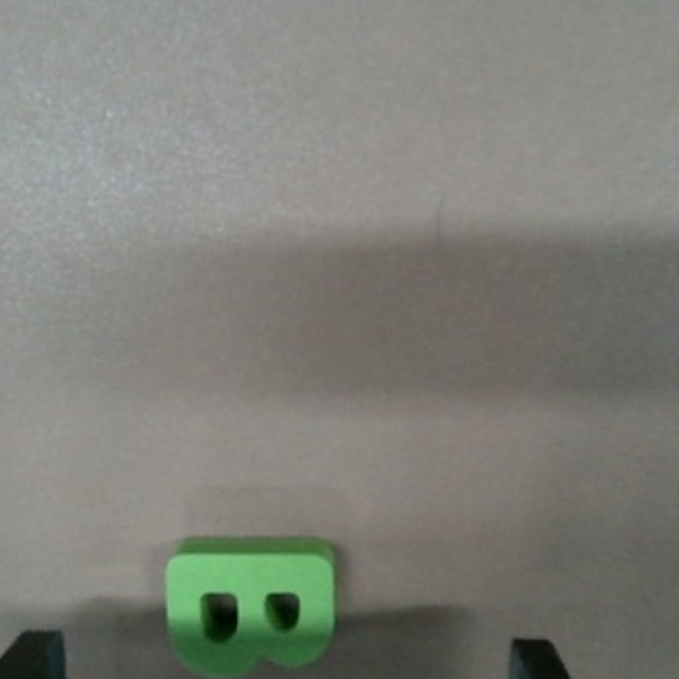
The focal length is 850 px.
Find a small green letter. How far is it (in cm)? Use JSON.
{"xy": [249, 597], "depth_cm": 15.6}
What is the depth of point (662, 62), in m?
0.149
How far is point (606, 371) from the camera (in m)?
0.157
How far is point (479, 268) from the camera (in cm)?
15.4
